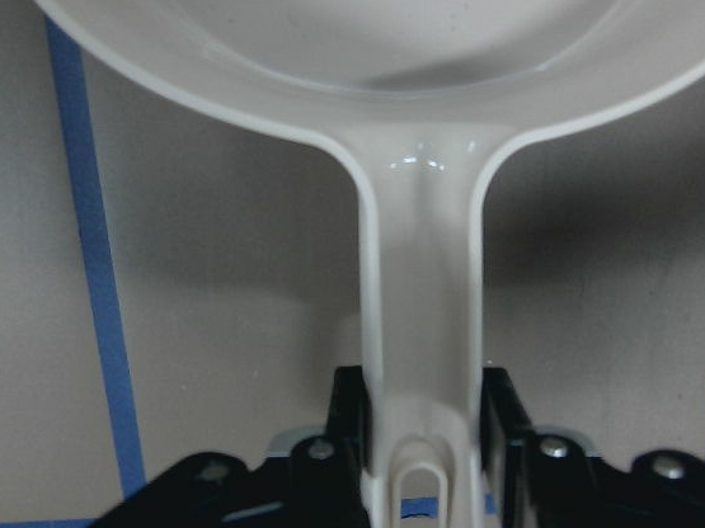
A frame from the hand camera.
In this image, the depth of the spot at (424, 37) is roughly 193 mm.
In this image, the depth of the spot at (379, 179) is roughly 150 mm.
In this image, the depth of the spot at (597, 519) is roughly 81 mm.
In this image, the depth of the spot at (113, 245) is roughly 211 mm.
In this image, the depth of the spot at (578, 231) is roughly 214 mm.
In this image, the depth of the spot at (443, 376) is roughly 152 mm.
